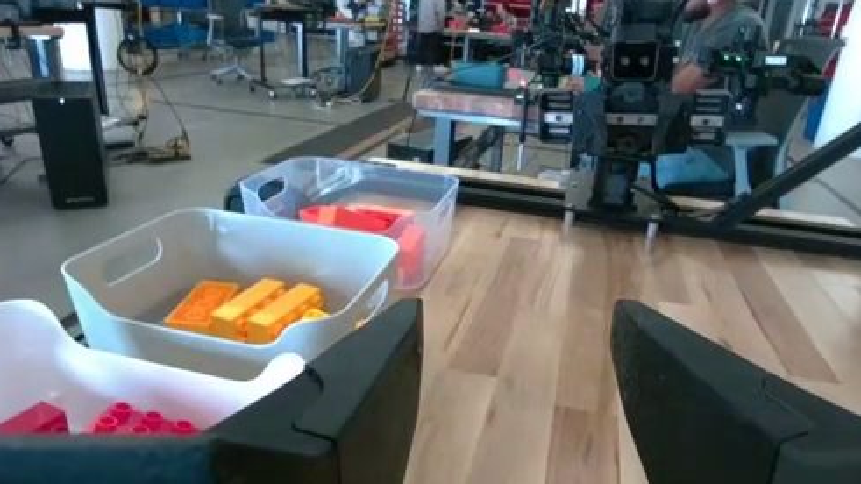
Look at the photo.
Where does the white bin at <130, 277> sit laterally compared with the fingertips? Just about 26 cm to the left.
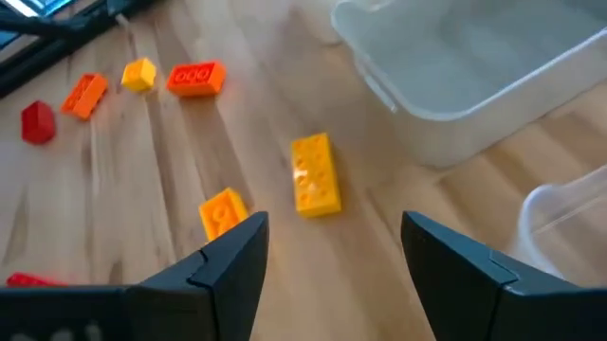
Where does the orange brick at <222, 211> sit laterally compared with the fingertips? Just about 8 cm to the left.
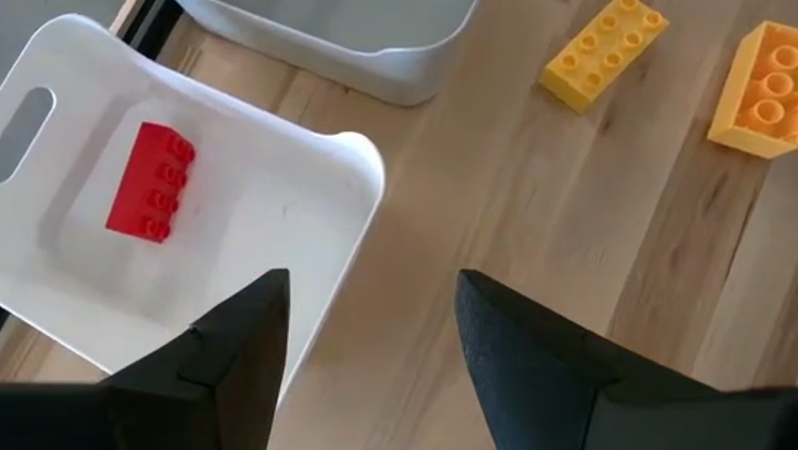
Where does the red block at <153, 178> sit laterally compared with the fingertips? Just about 11 cm to the left.
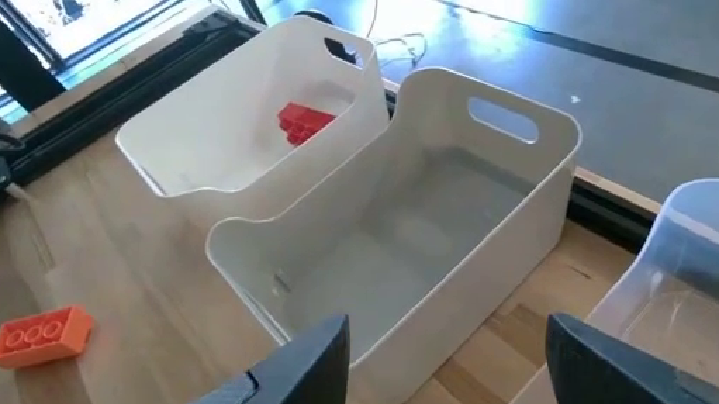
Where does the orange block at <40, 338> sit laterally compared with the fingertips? Just about 29 cm to the left.
